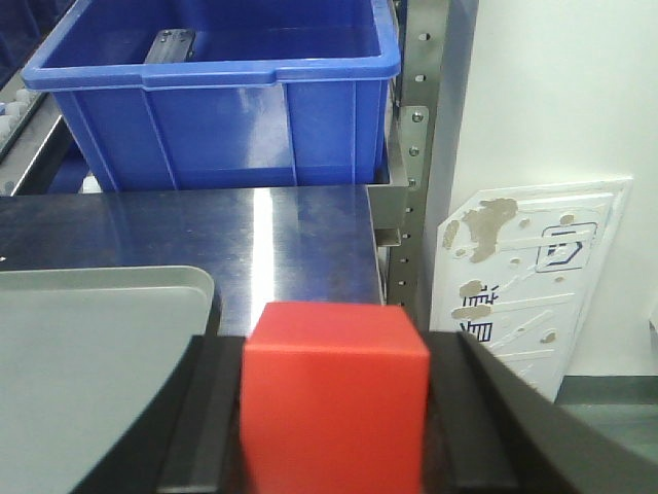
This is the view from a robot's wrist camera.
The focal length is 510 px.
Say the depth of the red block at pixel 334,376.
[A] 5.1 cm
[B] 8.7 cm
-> [B] 8.7 cm
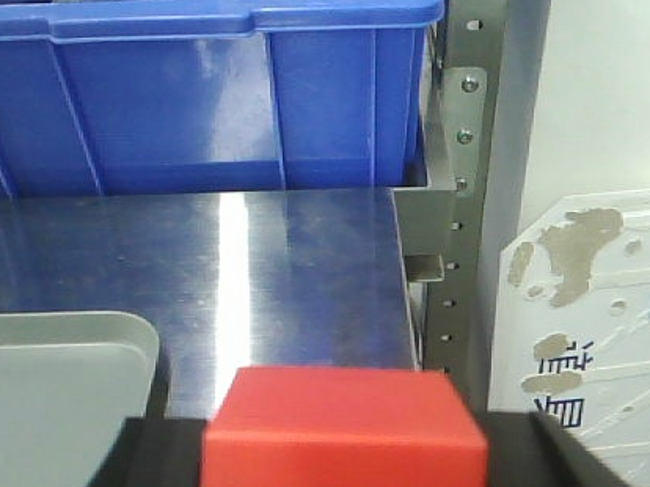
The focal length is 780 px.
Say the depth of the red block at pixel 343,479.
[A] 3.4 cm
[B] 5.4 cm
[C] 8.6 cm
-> [C] 8.6 cm
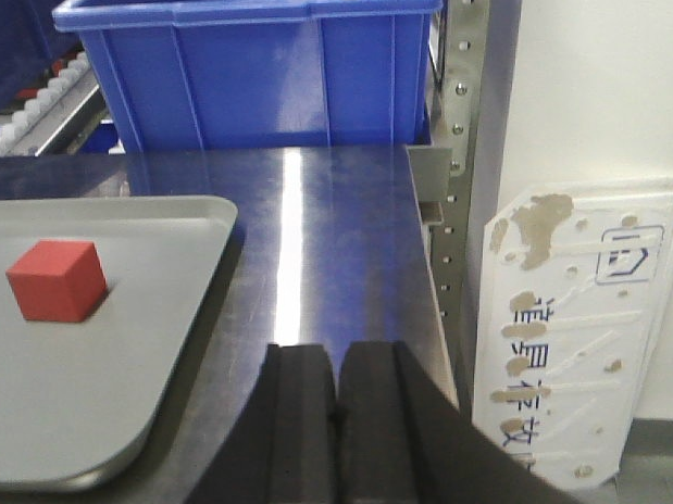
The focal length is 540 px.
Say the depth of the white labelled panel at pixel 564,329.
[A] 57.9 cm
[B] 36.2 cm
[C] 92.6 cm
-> [C] 92.6 cm
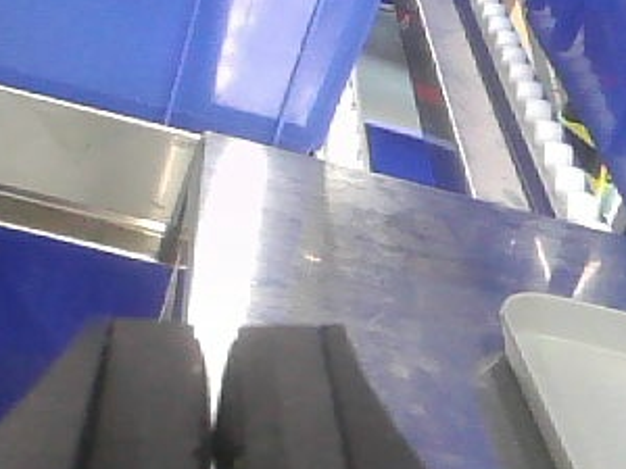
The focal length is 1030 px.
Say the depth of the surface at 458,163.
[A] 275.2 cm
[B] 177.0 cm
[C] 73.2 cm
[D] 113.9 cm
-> [C] 73.2 cm
